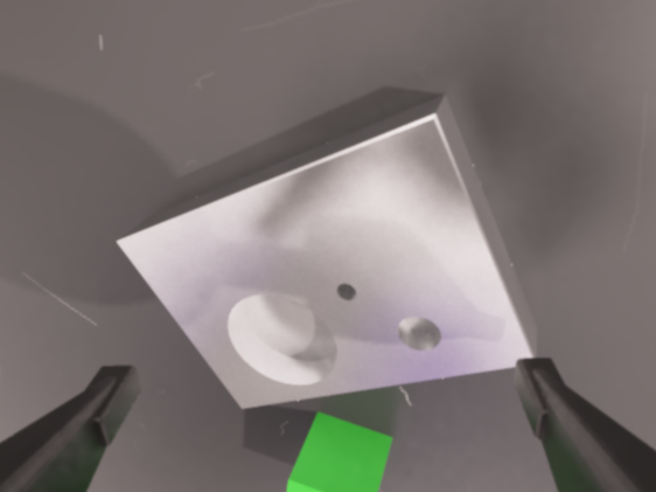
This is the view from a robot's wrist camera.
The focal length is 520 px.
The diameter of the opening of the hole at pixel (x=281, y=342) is 0.034 meters.
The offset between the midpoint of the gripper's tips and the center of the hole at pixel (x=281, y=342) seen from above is 0.028 meters.
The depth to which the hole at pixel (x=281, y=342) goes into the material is 0.010 meters.
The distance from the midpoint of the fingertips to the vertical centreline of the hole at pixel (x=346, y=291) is 0.005 meters.
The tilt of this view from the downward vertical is 37 degrees.
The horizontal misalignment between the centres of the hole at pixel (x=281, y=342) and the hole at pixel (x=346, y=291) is 0.030 meters.
